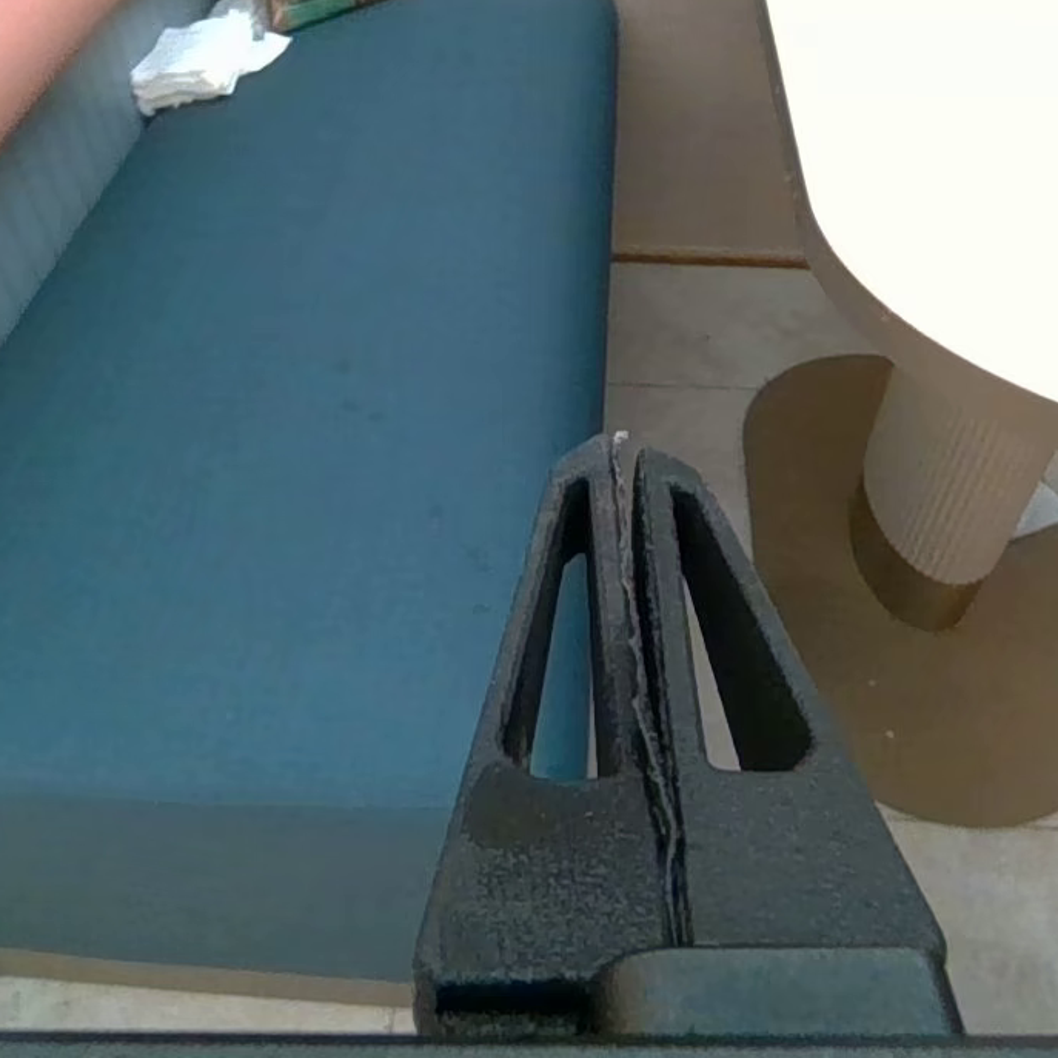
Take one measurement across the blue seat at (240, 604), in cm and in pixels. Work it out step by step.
Real span: about 115.6 cm
Edge pixels: (10, 947), (613, 50)
Apparent span = sqrt((613 - 10)^2 + (947 - 50)^2) = 1081 px
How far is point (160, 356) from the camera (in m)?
0.85
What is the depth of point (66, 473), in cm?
75.5
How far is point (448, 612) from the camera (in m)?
0.66
